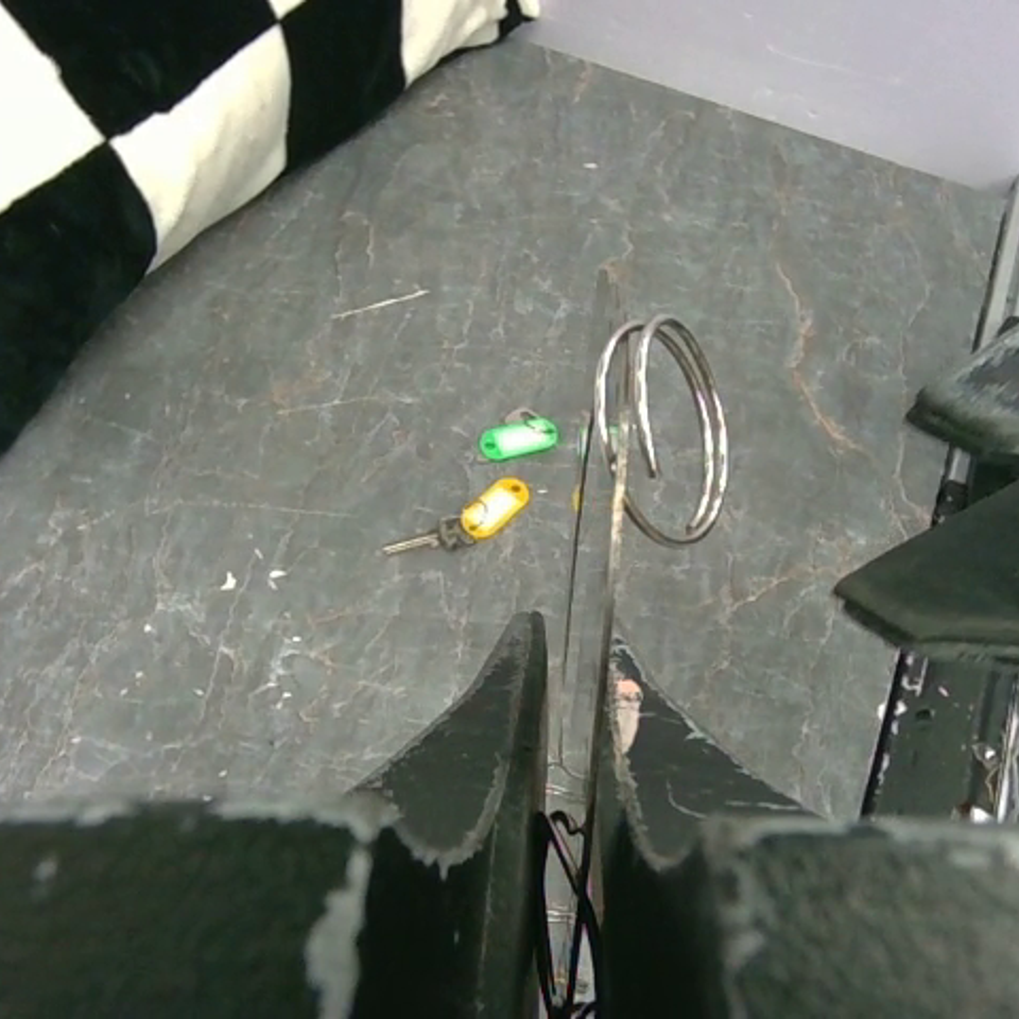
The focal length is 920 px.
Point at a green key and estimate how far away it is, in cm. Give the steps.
Pixel: (521, 436)
Edges: (480, 447), (554, 428)
Span in the image = √((554 − 480)² + (447 − 428)²) = 76 px
Actual span ≈ 4.7 cm
Depth = focal length × actual span / span in the image = 920 × 4.7 / 76 = 56.9 cm
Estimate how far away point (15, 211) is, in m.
0.466
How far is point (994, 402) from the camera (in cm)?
11.4
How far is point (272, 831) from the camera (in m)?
0.033
